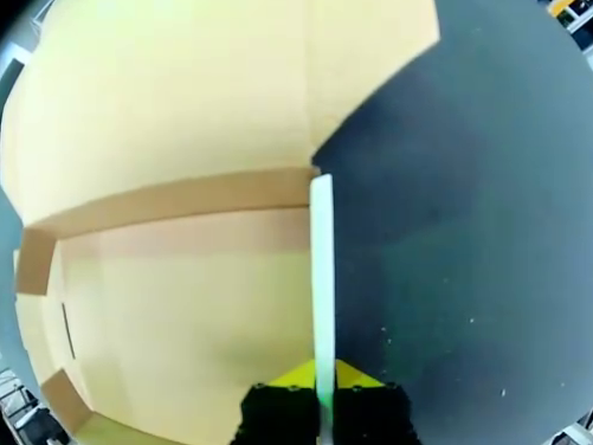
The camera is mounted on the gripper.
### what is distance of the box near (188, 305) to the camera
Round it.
10 cm

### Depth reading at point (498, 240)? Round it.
10 cm

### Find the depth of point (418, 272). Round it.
10 cm

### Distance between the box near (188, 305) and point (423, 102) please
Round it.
16 cm

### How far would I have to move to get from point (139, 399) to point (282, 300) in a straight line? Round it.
12 cm

